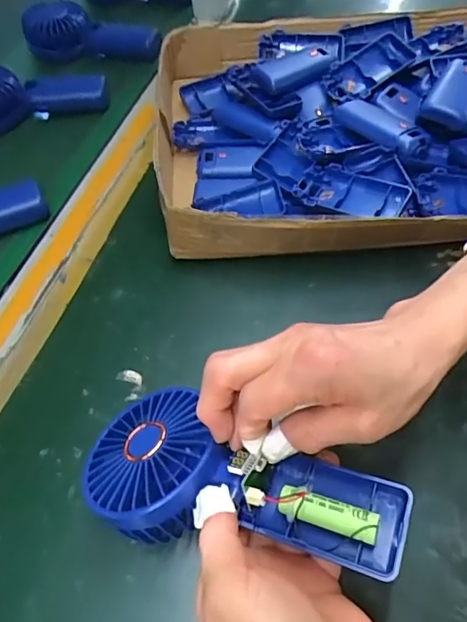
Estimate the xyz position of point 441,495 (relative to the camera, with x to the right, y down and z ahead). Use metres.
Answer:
(0.131, 0.116, 0.303)

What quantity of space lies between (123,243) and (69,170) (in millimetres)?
271

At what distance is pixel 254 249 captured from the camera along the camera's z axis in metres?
0.406

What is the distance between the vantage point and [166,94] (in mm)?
541

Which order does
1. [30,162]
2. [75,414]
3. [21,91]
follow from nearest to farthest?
[75,414] → [21,91] → [30,162]

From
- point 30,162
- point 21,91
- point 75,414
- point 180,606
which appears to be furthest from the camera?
point 30,162

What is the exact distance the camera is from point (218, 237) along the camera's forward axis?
39.0 cm

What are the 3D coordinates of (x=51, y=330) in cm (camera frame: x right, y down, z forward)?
(-14.8, 1.6, 39.3)

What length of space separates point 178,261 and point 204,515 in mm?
235

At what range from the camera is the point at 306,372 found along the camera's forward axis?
0.220 metres

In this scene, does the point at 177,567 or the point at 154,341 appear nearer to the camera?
the point at 177,567

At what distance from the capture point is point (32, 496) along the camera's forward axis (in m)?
0.316

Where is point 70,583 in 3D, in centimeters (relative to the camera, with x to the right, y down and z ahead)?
(-9.7, 16.3, 29.0)

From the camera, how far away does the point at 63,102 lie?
22.47 inches

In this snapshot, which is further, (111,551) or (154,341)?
(154,341)

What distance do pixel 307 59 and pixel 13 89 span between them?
0.338 m

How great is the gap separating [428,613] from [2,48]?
823mm

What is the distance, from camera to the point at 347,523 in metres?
0.228

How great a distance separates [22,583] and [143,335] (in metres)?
0.180

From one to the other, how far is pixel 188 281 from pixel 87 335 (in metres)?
0.093

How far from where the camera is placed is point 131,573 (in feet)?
0.958

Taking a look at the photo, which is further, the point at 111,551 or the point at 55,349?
the point at 55,349

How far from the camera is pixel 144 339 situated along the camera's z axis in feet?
1.251
